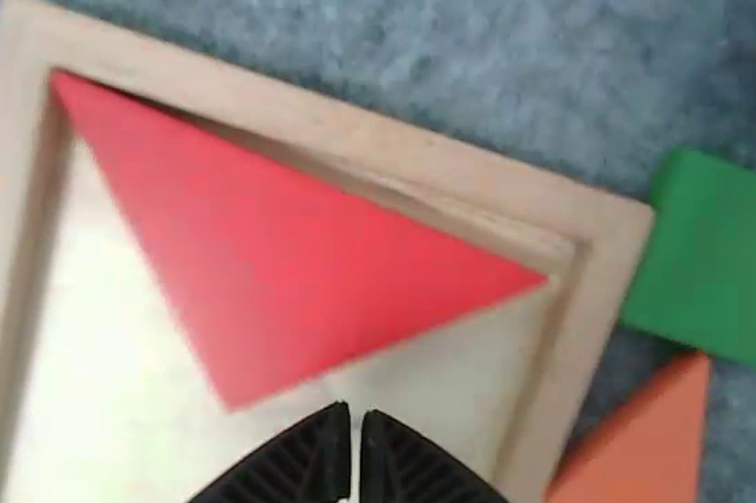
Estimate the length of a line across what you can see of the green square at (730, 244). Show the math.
Real size ≈ 3.6 cm
Edge pixels: (696, 347), (755, 174)
Apparent size = sqrt((755 - 696)^2 + (347 - 174)^2) = 183 px
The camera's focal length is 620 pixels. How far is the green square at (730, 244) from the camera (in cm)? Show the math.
Distance from the camera = focal length * real size / apparent size = 620 * 3.6 / 183 = 12.2 cm
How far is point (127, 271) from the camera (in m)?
0.127
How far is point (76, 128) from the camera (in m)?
0.121
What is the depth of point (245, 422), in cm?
13.5
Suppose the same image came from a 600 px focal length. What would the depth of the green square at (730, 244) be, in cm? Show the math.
Distance from the camera = focal length * real size / apparent size = 600 * 3.6 / 183 = 11.8 cm
